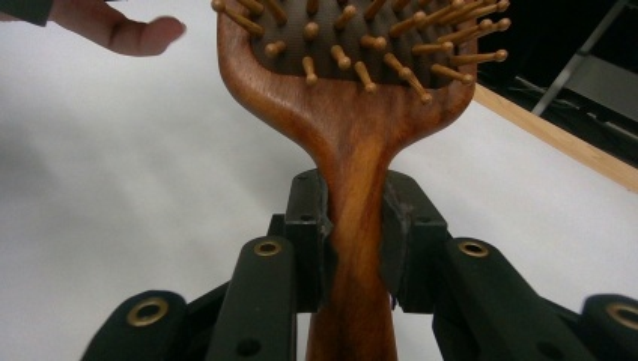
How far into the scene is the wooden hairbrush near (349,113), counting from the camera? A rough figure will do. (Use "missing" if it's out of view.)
8 cm
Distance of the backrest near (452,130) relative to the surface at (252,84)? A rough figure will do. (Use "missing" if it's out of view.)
missing
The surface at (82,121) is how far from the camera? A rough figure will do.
27 cm
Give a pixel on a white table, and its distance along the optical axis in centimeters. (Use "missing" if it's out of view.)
(113,187), 23 cm
